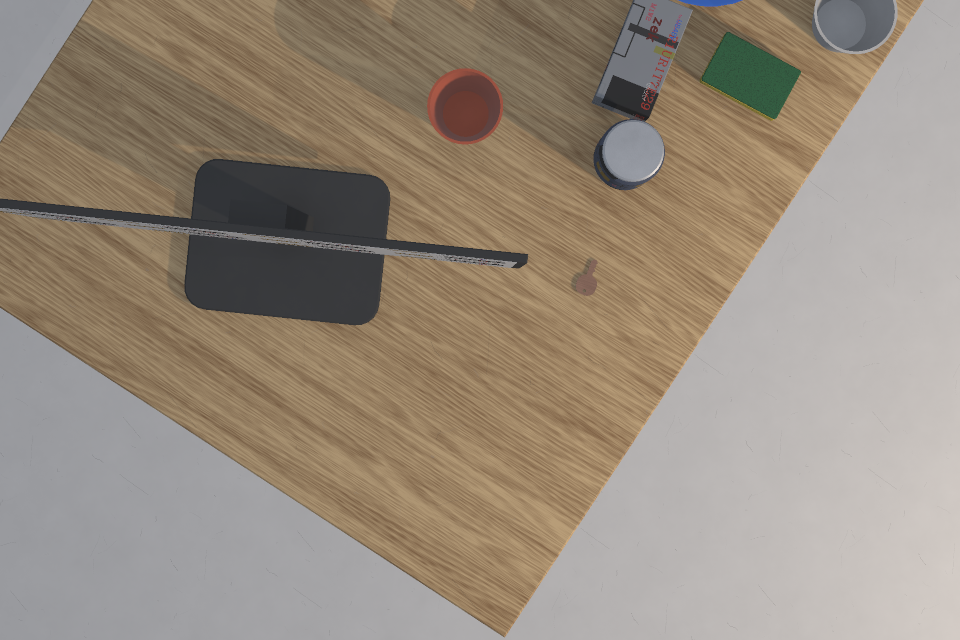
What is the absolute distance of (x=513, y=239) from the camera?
76.49 inches

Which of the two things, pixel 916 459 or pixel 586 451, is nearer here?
pixel 586 451

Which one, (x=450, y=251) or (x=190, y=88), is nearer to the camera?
(x=450, y=251)

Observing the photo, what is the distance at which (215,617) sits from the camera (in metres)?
2.721

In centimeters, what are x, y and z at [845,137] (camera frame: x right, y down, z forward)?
(57.5, -28.7, 271.0)

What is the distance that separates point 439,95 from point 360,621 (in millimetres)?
1108

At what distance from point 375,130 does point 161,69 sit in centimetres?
25.0

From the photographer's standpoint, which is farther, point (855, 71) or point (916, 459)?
point (916, 459)

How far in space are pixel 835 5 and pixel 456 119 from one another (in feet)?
1.457

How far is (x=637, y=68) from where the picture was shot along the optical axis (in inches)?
73.49

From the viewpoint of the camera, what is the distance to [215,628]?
2721mm

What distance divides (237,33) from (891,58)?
120.2cm

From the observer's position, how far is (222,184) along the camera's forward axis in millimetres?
1932

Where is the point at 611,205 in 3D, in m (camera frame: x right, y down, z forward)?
(0.148, -0.129, 1.942)

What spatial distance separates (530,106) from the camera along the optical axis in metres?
1.941

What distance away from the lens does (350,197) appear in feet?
6.339

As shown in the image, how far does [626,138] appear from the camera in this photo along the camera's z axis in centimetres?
182.4
